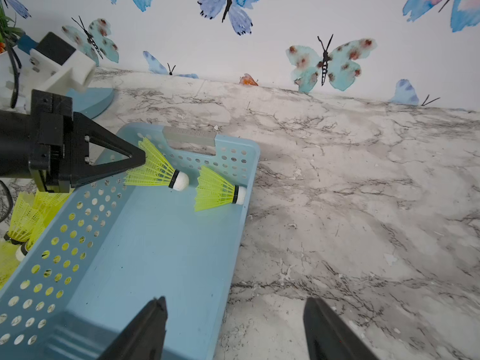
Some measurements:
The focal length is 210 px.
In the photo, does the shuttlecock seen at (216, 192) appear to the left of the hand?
Yes
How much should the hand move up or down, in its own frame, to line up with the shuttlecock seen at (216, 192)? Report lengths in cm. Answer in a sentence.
For the arm to point straight at the shuttlecock seen at (216, 192), its up/down shift in the tool frame is 4.9 cm down.
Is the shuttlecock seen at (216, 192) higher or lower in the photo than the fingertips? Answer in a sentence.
The shuttlecock seen at (216, 192) is higher in the photo.
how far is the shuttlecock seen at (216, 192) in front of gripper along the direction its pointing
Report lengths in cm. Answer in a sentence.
Measured along the approach axis, the fingertips are short of the shuttlecock seen at (216, 192) by 20.7 cm.
